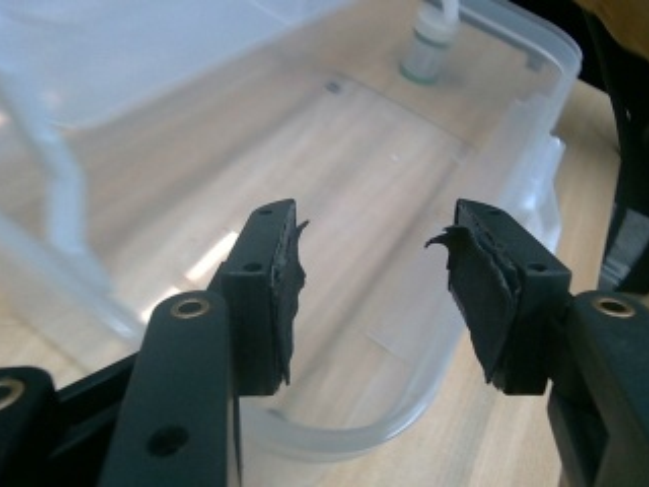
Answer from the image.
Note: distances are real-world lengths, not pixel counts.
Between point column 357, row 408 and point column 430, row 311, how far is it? 7.5 cm.
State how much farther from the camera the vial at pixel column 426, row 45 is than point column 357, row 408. 17.8 cm.
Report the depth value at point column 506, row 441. 21.5 cm.
